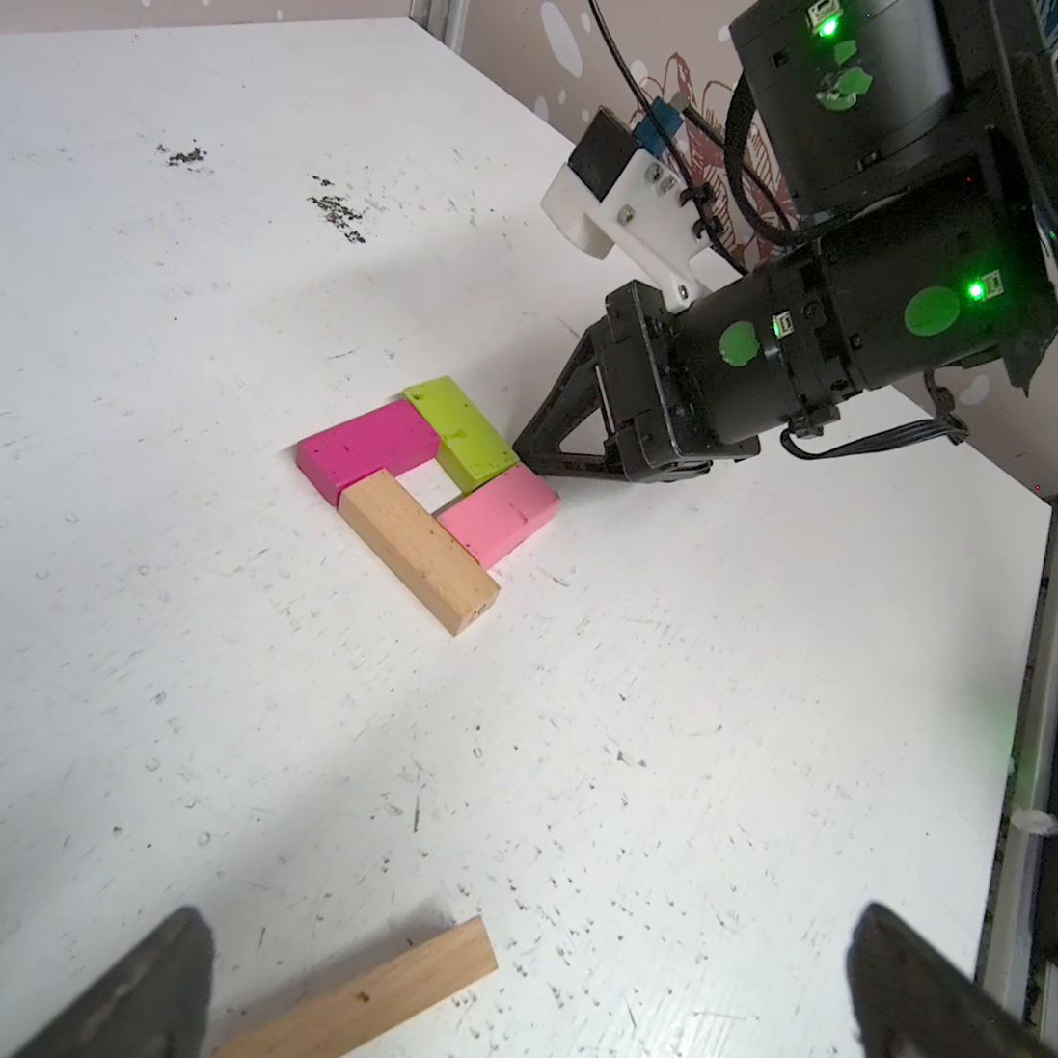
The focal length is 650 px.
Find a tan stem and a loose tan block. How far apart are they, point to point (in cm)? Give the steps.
Tan stem: at (420, 551), depth: about 27.5 cm
Loose tan block: at (350, 1011), depth: about 17.3 cm
Gap across the image: about 11.7 cm
Depth gap = 27.5 - 17.3 = 10.2 cm
Straight-line distance = sqrt(gap across the image^2 + depth gap^2) = sqrt(11.7^2 + 10.2^2) = 15.5 cm
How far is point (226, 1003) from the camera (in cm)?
18.5
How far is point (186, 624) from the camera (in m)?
0.240
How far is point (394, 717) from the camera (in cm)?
24.6
